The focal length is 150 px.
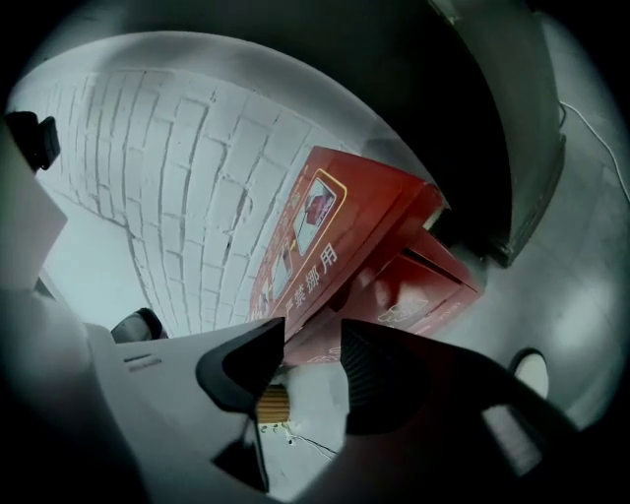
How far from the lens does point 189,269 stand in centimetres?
35.8

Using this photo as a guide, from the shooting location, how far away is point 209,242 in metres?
0.32

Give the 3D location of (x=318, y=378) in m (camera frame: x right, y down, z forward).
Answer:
(0.023, 0.948, 0.898)

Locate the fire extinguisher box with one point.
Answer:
[393,285]

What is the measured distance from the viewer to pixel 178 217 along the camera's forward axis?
26.7 centimetres

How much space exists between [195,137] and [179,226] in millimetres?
206

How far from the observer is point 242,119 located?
0.19 metres

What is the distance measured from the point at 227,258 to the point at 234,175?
21.6cm

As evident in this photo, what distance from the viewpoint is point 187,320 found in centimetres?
51.9

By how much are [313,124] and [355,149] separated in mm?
93

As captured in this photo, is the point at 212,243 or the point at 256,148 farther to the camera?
the point at 212,243

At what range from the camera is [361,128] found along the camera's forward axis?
0.23 m

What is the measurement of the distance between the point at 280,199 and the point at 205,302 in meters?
0.48

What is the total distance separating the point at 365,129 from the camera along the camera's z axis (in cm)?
22.7

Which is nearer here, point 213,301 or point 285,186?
point 285,186

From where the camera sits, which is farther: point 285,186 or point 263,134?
point 285,186

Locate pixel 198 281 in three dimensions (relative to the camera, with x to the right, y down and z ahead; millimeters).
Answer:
(-367, 97, 392)

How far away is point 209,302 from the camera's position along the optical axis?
464 millimetres
